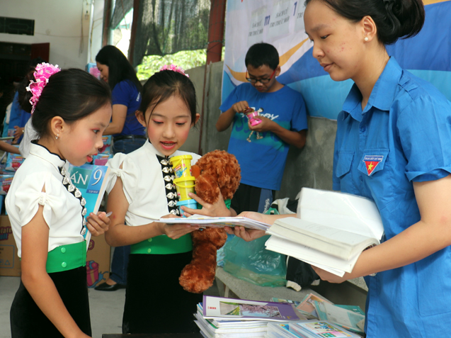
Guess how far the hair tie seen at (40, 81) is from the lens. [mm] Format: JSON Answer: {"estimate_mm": 1782}
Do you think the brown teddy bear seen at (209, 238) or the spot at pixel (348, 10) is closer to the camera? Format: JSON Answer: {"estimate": "spot at pixel (348, 10)"}
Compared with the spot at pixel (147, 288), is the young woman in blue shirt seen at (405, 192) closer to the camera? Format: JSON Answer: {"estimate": true}
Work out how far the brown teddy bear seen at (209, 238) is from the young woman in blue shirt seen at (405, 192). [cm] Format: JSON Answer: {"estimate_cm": 61.4}
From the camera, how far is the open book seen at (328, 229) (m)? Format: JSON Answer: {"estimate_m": 1.361}
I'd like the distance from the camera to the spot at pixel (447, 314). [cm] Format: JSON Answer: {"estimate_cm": 140.3}
